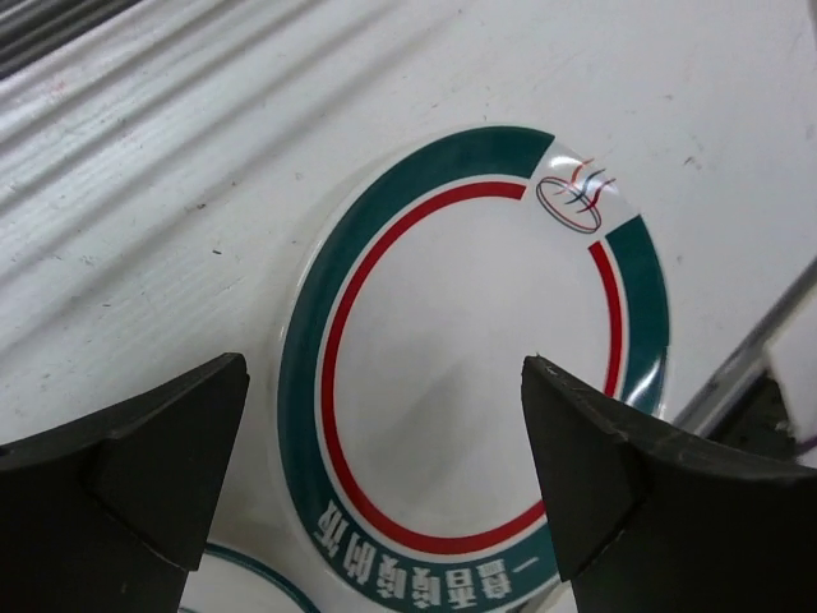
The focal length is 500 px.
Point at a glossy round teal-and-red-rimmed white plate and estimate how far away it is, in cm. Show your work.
Position in the image: (492, 249)
Opposite edges: (336, 573), (589, 160)
Span in pixels = √((589 - 336)² + (573 - 160)²) = 484 px
Physical span ≈ 21.8 cm
Depth = focal length × physical span / span in pixels = 500 × 21.8 / 484 = 22.5 cm
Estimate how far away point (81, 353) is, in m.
0.16
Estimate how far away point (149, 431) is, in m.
0.09
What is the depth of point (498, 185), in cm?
22.0
